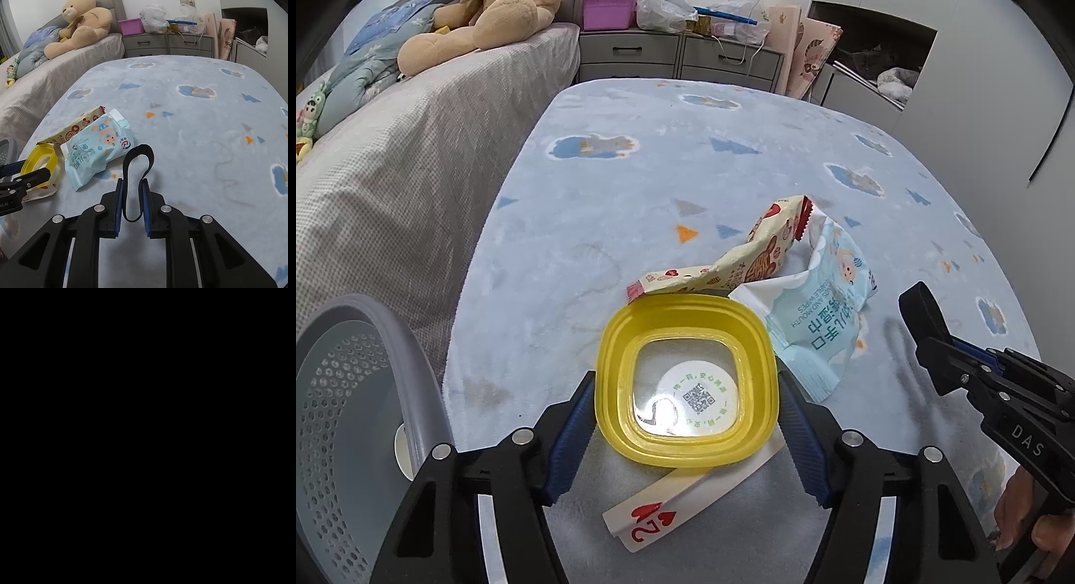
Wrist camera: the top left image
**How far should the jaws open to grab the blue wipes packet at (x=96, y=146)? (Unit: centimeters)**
Edge to edge, the blue wipes packet at (x=96, y=146) spans 5.4 cm.

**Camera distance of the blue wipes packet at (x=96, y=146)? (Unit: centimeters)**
Along the camera's viewing axis, the blue wipes packet at (x=96, y=146) is 16.2 cm out.

